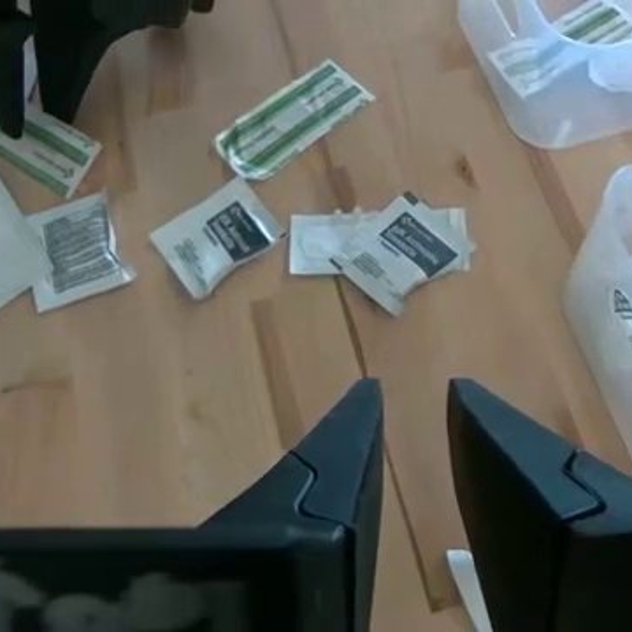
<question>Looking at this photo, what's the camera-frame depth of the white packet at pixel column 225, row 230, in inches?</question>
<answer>Maybe 11.6 inches.</answer>
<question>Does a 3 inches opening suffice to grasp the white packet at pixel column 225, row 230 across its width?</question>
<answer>yes</answer>
